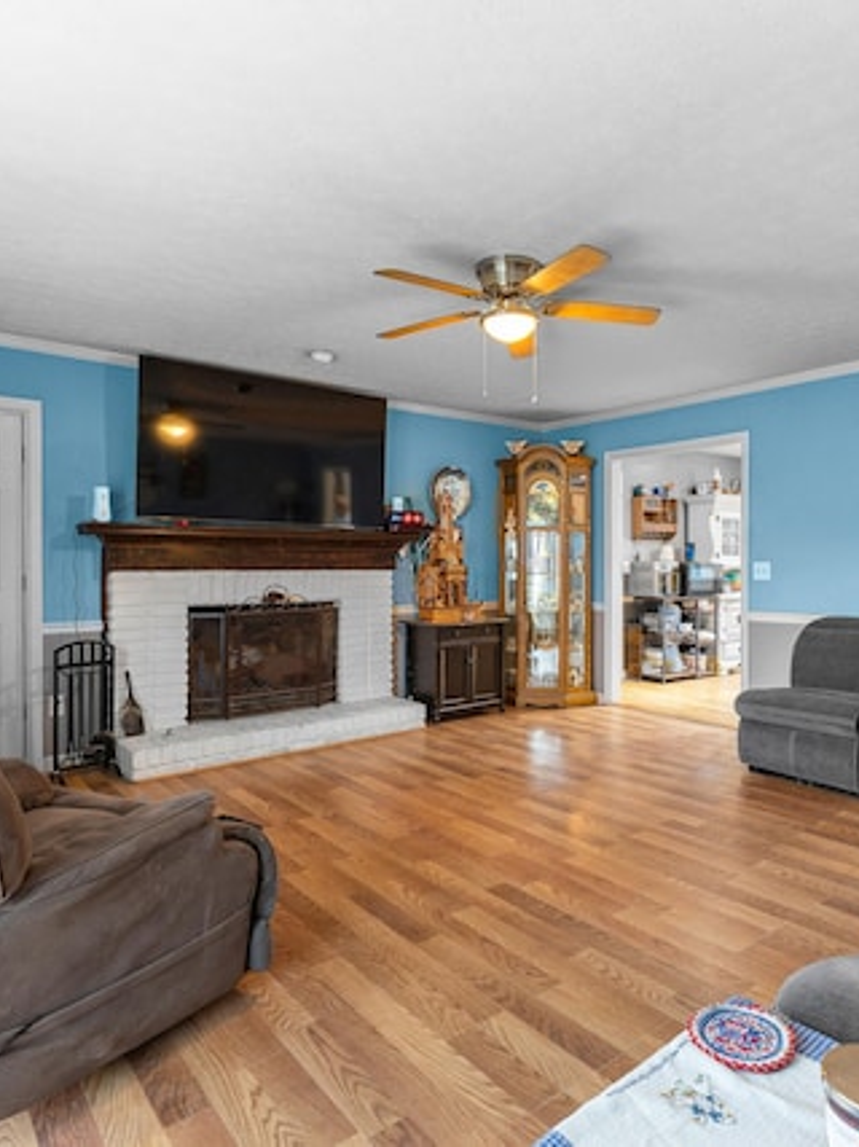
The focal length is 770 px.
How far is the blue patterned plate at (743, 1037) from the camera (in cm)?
103.8
